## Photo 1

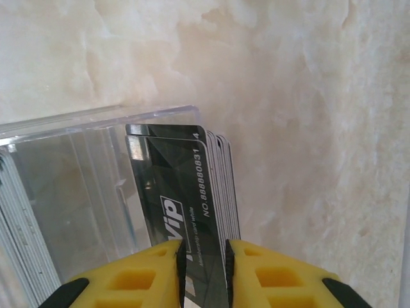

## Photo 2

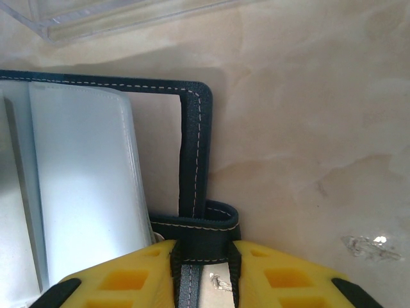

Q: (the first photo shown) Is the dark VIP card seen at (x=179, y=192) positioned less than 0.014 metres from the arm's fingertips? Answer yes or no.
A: no
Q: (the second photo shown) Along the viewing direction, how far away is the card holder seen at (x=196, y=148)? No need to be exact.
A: The distance between the camera and the card holder seen at (x=196, y=148) comes out to 0.09 metres.
